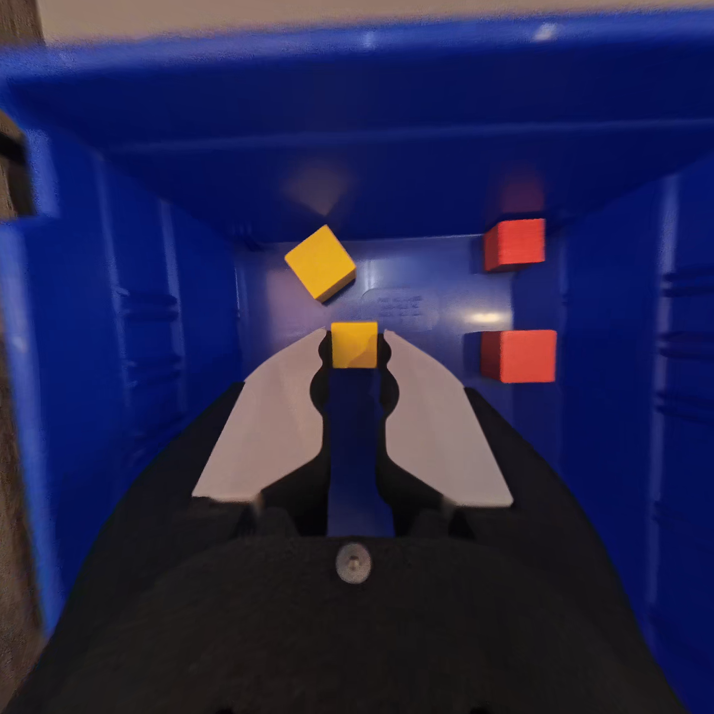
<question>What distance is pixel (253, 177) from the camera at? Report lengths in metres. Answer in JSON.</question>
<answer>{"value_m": 0.11}</answer>
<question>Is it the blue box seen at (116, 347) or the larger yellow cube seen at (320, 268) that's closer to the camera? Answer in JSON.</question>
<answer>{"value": "blue box"}</answer>
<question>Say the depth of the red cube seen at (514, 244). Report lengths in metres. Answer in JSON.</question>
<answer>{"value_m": 0.14}</answer>
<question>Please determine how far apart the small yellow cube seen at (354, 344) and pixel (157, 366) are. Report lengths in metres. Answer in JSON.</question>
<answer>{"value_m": 0.08}</answer>
